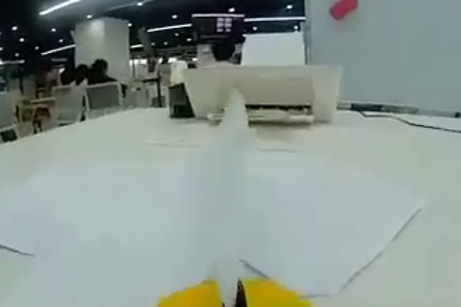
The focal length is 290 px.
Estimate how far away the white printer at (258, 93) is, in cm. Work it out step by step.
Actual span ~ 41.1 cm
Edges: (186, 93), (338, 93)
Apparent span = 338 - 186 = 152 px
Depth = focal length * actual span / apparent span = 290 * 41.1 / 152 = 78.4 cm
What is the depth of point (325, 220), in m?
0.241
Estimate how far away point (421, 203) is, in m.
0.252
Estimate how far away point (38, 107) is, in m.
3.662
